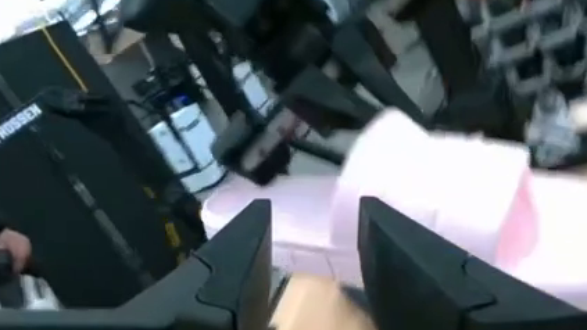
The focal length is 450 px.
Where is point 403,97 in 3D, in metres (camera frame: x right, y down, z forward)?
(0.061, -0.038, 0.255)

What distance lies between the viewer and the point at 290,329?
0.646 metres

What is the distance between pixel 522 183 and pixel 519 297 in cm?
14.8

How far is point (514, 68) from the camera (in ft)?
6.996

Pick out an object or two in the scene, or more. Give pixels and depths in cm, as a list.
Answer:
- slide (312,243): 23.5 cm

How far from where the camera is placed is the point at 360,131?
0.262 meters

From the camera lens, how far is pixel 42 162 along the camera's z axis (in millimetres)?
2204

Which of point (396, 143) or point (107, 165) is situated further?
point (107, 165)

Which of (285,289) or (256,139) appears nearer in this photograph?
(256,139)

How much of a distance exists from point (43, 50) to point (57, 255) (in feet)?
3.761

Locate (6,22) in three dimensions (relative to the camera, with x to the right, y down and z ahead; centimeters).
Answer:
(-232.7, -114.9, 342.9)

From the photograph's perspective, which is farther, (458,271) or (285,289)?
(285,289)

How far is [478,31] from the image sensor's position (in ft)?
6.922

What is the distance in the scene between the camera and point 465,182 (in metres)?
0.195

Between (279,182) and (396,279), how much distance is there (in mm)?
219

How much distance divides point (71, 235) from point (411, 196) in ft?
7.683

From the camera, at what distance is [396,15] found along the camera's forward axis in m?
0.290

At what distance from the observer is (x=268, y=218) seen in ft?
0.302
